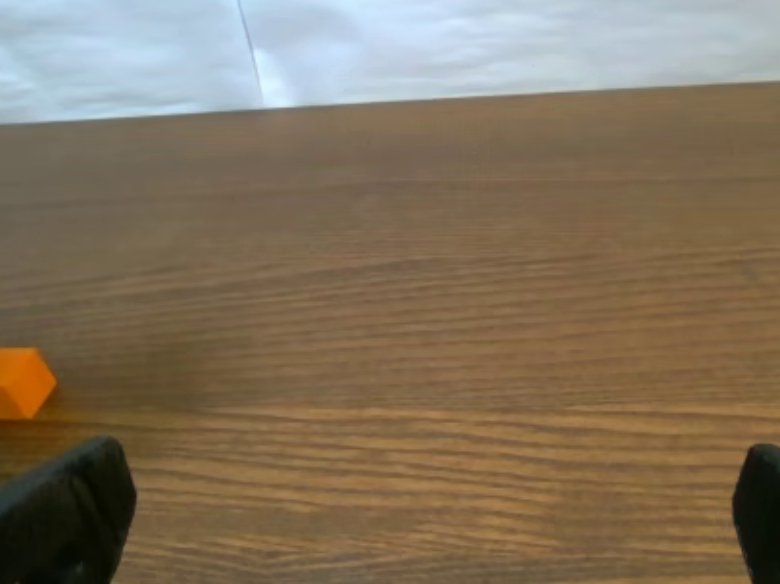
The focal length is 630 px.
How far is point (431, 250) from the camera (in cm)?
40.6
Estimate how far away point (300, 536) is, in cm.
25.5
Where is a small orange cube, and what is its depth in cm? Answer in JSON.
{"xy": [6, 383], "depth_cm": 30.8}
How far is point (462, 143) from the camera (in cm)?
52.5
